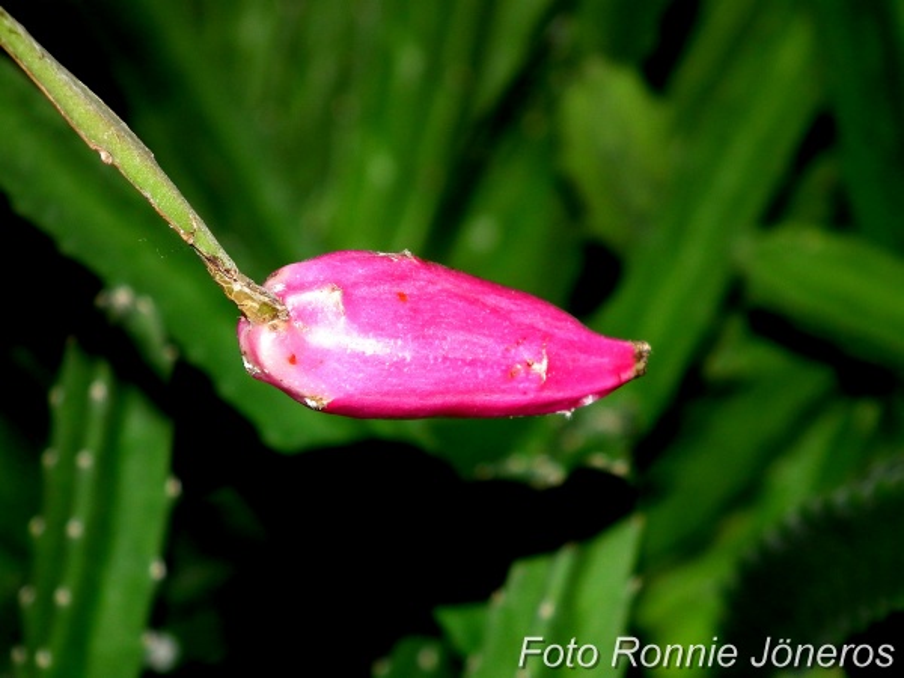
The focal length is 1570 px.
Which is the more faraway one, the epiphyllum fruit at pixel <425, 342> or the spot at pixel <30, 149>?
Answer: spot at pixel <30, 149>
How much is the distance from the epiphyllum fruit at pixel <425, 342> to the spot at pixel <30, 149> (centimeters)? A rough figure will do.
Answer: 9
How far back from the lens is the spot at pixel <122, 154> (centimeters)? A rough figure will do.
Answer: 17
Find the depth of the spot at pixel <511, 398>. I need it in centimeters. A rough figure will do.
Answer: 19
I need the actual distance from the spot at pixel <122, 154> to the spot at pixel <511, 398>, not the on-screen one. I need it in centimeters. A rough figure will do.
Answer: 6
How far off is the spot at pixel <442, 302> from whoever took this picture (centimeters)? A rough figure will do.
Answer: 19
